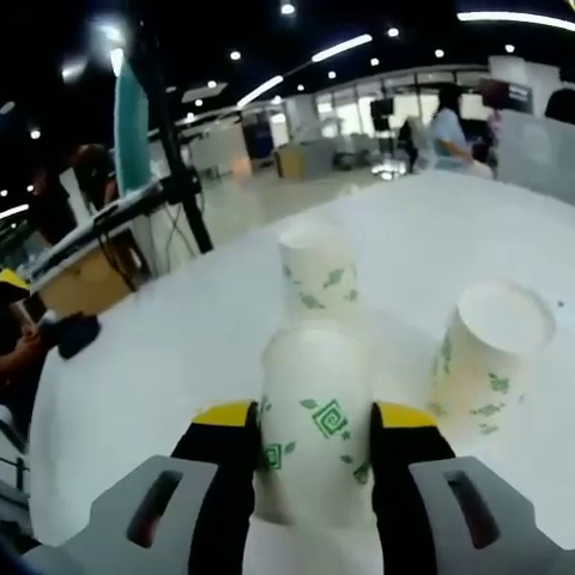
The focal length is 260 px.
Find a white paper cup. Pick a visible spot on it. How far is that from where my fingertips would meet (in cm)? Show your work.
Where the fingertips would meet: at (332, 395), depth ≈ 12.8 cm
White paper cup: at (318, 262), depth ≈ 17.8 cm
Ahead = object depth - fingertip depth = 17.8 - 12.8 = 5.0 cm
Right of the fingertips ≈ -0.7 cm
Down from the fingertips ≈ -7.6 cm
Distance = √(ahead² + right² + down²) = √(5.0² + (-0.7)² + (-7.6)²) = 9.1 cm
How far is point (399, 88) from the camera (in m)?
3.459
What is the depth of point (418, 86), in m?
3.325
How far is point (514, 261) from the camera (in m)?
0.253
